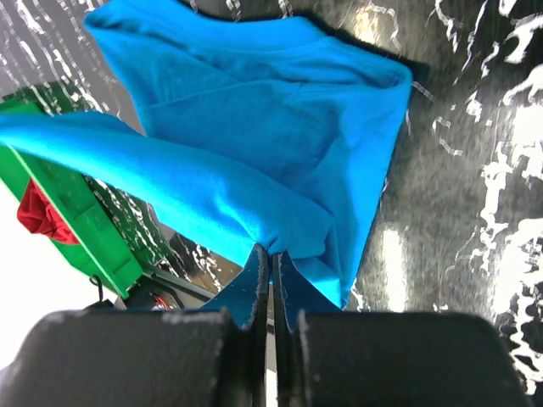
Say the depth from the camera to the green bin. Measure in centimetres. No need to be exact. 53 centimeters
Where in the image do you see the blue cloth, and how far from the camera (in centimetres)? (254,127), 23 centimeters
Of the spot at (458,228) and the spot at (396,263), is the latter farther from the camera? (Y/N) Y
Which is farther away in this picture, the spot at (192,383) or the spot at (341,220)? The spot at (341,220)
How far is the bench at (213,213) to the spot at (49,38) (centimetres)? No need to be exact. The camera can't see the bench from here.
